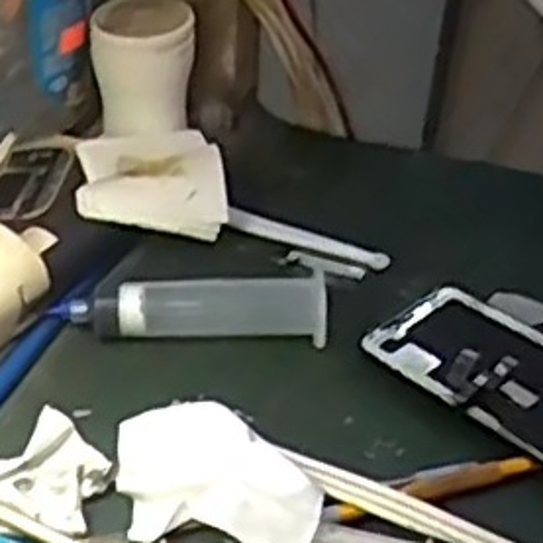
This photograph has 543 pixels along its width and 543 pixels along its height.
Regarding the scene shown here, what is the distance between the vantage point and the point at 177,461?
445 millimetres

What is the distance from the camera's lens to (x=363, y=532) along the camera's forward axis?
16.58 inches

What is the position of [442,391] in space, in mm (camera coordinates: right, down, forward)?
(72, 52, 490)

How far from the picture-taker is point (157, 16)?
24.31 inches

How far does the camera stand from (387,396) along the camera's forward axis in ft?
1.632

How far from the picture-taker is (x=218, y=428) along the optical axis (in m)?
0.463

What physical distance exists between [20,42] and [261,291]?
19.6 cm

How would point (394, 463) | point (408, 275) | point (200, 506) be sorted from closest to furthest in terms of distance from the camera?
point (200, 506)
point (394, 463)
point (408, 275)

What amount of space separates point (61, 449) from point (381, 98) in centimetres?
106.3

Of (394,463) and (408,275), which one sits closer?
(394,463)

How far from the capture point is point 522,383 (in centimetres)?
49.1

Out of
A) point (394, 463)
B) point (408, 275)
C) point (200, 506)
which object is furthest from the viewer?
point (408, 275)

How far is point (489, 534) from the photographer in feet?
1.381

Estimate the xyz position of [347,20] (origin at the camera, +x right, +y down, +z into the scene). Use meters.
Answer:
(0.086, -0.292, 1.396)

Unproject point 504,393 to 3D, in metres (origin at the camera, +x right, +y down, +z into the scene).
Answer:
(0.097, 0.052, 0.486)

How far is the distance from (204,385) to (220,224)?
10.7 cm

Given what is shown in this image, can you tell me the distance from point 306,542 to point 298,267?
189 millimetres

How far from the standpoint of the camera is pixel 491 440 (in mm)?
473

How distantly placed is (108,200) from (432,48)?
0.870 meters

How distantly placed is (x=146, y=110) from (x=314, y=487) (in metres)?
0.265

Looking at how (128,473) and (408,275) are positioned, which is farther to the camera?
(408,275)

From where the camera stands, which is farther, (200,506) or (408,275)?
(408,275)

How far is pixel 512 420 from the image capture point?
0.478 m
